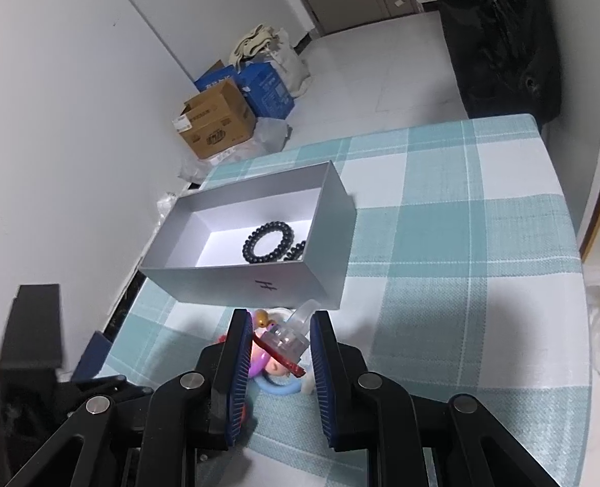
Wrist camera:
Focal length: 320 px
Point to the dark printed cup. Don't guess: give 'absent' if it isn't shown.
absent

At which pixel can you see the table, and how far away, in m? Don't guess: give 'absent' if it isn't shown.
(453,240), 0.218 m

The spot at (314,271) and the spot at (34,345): which one is nearer to the camera?
Of the spot at (34,345) and the spot at (314,271), the one nearer the lens is the spot at (34,345).

what depth is the spot at (232,5) at
Seen from the camera, the spot at (232,5) lies at a depth of 1.466 m.

